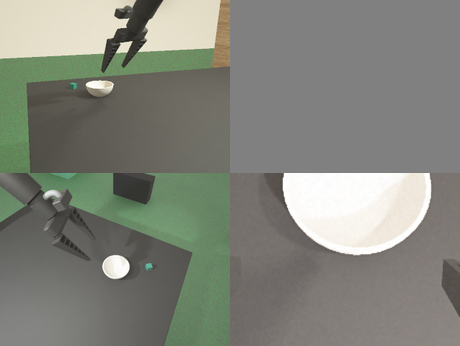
the bowl at (356, 187) z-depth:
30.1 centimeters
distance from camera to the point at (395, 200):
29.4 centimeters
the point at (384, 257) / the bowl at (356, 187) distance:
5.9 centimeters
the point at (436, 291) depth from viewpoint:
28.3 centimeters
